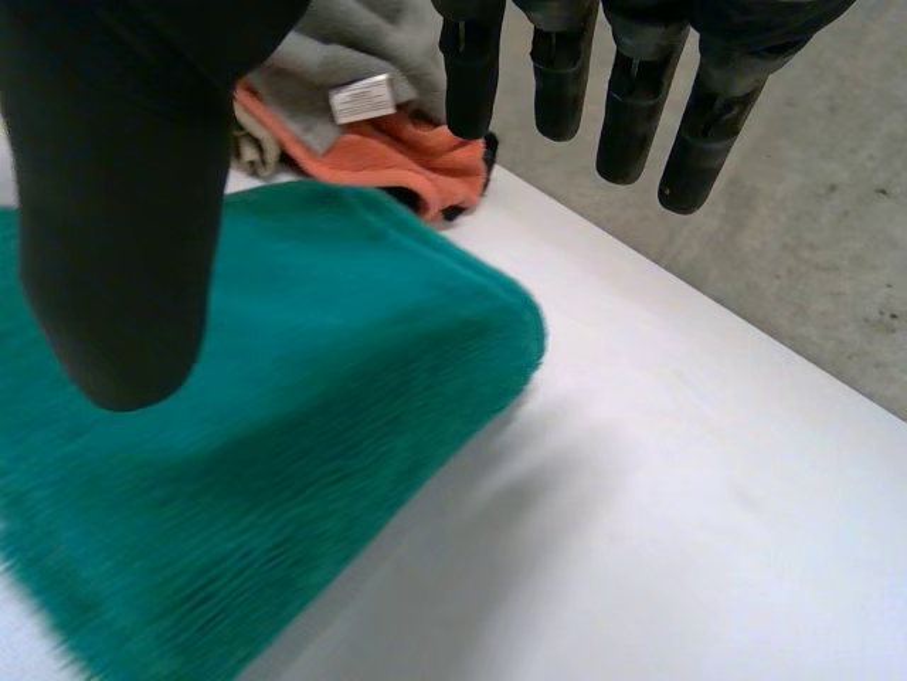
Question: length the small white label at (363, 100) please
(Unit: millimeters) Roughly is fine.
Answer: 47 millimeters.

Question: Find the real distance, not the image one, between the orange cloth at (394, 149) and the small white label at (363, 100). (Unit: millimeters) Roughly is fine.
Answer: 56 millimeters.

